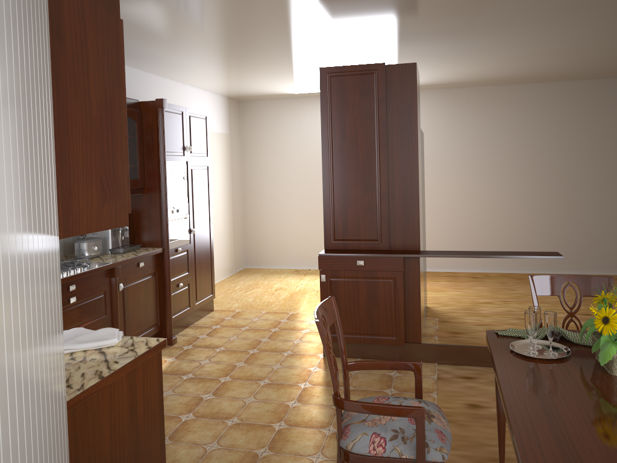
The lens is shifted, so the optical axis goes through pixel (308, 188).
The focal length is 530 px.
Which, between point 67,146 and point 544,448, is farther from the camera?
point 67,146

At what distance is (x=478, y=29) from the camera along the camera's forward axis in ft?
13.2

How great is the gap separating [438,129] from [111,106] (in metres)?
5.94

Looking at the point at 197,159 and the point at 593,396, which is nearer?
the point at 593,396

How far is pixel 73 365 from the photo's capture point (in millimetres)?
1742

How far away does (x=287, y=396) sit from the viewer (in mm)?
3359

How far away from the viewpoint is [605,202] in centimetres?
669

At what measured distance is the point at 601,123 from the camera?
6665mm

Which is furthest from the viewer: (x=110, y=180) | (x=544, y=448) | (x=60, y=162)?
(x=110, y=180)

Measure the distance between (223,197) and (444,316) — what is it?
3402 mm

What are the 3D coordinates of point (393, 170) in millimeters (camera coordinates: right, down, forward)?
(639, -135, 3994)

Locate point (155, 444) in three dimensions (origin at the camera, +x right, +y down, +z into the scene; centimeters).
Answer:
(-55, 92, 191)

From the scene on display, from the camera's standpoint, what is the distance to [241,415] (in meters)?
3.11

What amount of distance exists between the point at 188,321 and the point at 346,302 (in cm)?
175

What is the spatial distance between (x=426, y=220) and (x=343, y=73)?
3.71 metres

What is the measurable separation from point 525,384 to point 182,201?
371cm

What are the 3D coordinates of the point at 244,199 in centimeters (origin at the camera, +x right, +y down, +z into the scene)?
(-94, 16, 786)

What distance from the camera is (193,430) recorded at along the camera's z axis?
295 centimetres

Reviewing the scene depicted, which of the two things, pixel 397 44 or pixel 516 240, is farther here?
pixel 516 240

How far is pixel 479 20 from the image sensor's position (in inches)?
149

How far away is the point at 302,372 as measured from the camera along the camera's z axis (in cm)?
375

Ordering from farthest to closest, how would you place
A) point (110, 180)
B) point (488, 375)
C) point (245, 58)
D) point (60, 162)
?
point (245, 58), point (488, 375), point (110, 180), point (60, 162)

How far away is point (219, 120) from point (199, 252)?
98.3 inches
